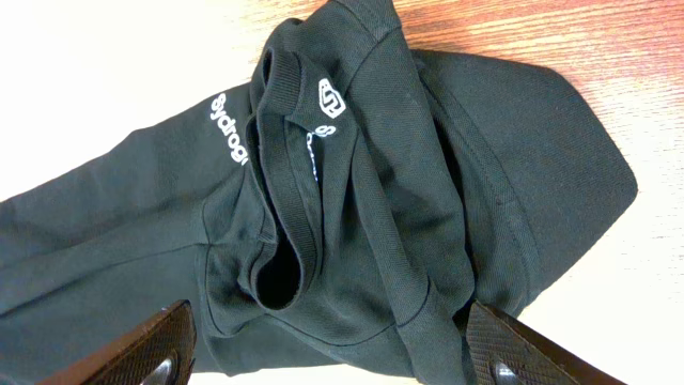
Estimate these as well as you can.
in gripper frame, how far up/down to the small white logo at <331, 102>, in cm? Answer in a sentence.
The TCP, moving up or down in the gripper frame to center on the small white logo at <331, 102>, needs to go 4.0 cm up.
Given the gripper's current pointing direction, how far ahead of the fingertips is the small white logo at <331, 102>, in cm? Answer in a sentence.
Counting only the direction the gripper points, the small white logo at <331, 102> is ahead of the jaw tips by 10.2 cm.
